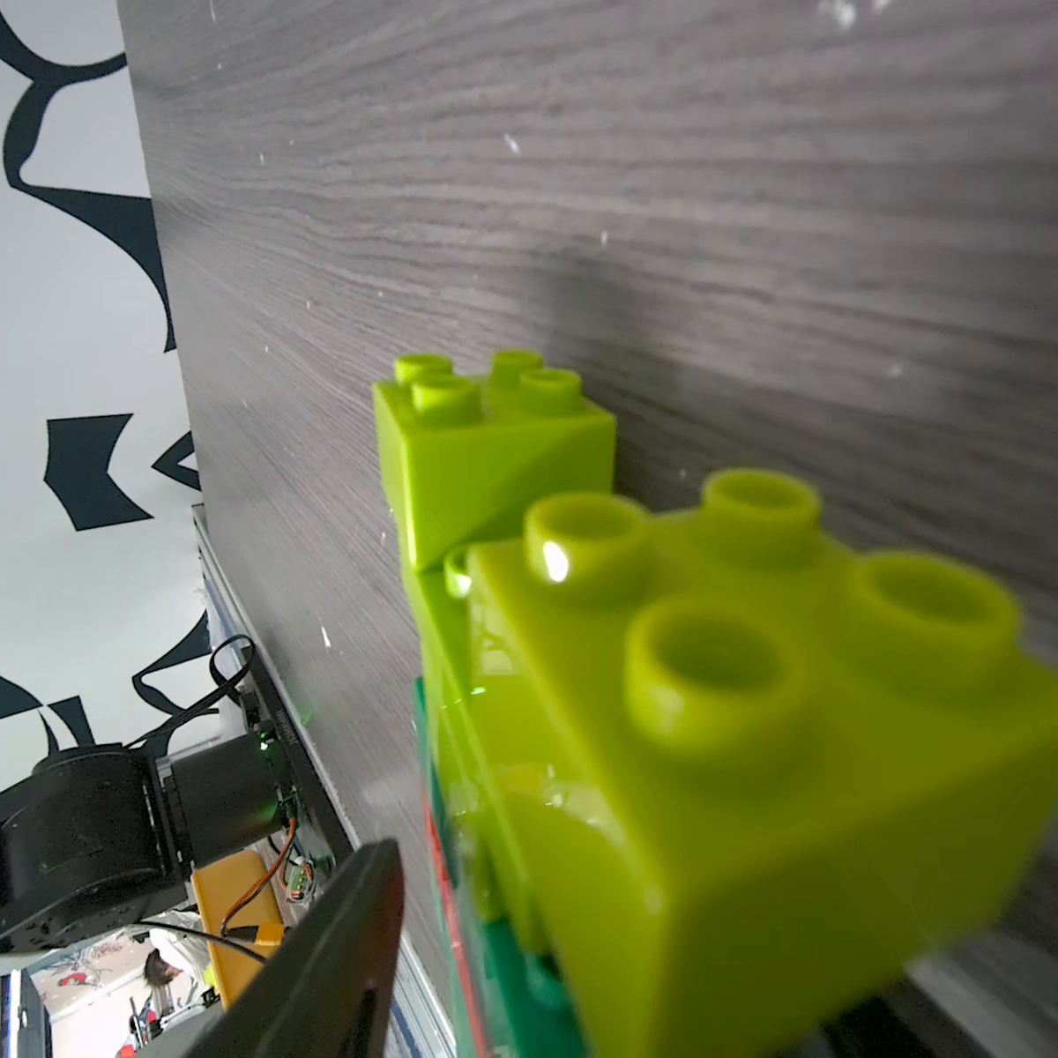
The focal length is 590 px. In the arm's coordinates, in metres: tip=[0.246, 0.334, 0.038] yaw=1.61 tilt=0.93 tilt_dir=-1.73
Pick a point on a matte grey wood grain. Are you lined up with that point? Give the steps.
Matte grey wood grain: pixel (1019, 266)
Going straight down, the gripper lands at: (575, 872)
Gap right in the picture ~ 0.038 m
Gap up in the picture ~ 0.083 m
Picture right, in the arm's axes = (cos(yaw), sin(yaw)) = (cos(1.61), sin(1.61)) = (-0.039, 0.999)
Picture up, in the arm's axes = (-sin(yaw), cos(yaw)) = (-0.999, -0.039)
Move = gap right * picture right + gap up * picture up = 0.038 * (-0.039, 0.999) + 0.083 * (-0.999, -0.039) = (-0.084, 0.035) m
Target = tip + move = (0.246, 0.334) + (-0.084, 0.035) = (0.162, 0.369) m
Length of the move = sqrt((-0.084)**2 + 0.035**2) = 0.091 m
Lined up (within 0.02 m)? 0.091 >= 0.02, so no
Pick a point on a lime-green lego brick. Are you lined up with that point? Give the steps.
Lime-green lego brick: pixel (450, 416)
Going straight down, the gripper lands at: (575, 872)
Gap right in the picture ~ -0.017 m
Gap up in the picture ~ 0.067 m
Picture right, in the arm's axes = (cos(yaw), sin(yaw)) = (cos(1.61), sin(1.61)) = (-0.039, 0.999)
Picture up, in the arm's axes = (-sin(yaw), cos(yaw)) = (-0.999, -0.039)
Move = gap right * picture right + gap up * picture up = -0.017 * (-0.039, 0.999) + 0.067 * (-0.999, -0.039) = (-0.066, -0.020) m
Target = tip + move = (0.246, 0.334) + (-0.066, -0.020) = (0.180, 0.314) m
Length of the move = sqrt((-0.066)**2 + (-0.020)**2) = 0.069 m
Lined up (within 0.02 m)? 0.069 >= 0.02, so no
